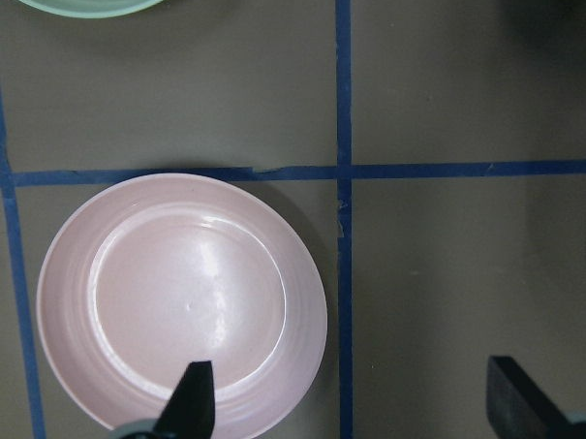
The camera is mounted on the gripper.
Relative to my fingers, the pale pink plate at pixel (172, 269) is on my left.
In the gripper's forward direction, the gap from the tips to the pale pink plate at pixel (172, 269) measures 130 millimetres.
